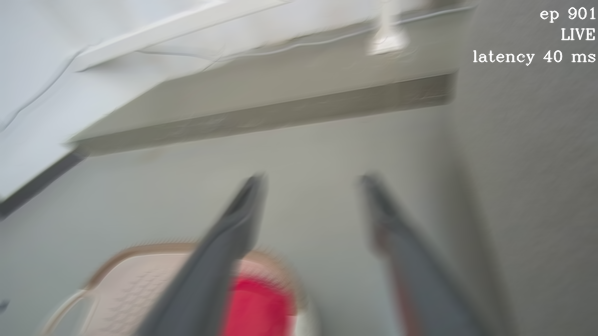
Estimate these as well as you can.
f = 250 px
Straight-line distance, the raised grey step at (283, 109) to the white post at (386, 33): 27.7 centimetres.
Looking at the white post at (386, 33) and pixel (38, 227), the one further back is pixel (38, 227).
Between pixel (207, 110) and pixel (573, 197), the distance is 64.0 centimetres.
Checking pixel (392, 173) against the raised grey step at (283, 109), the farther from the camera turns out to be the raised grey step at (283, 109).
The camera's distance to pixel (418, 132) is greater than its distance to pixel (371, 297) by 13.6 centimetres.
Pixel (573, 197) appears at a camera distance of 12.2 centimetres.
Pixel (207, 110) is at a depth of 61.4 centimetres.
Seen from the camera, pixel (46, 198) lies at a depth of 75.0 centimetres.
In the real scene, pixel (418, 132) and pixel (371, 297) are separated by 30.6 centimetres, point to point.
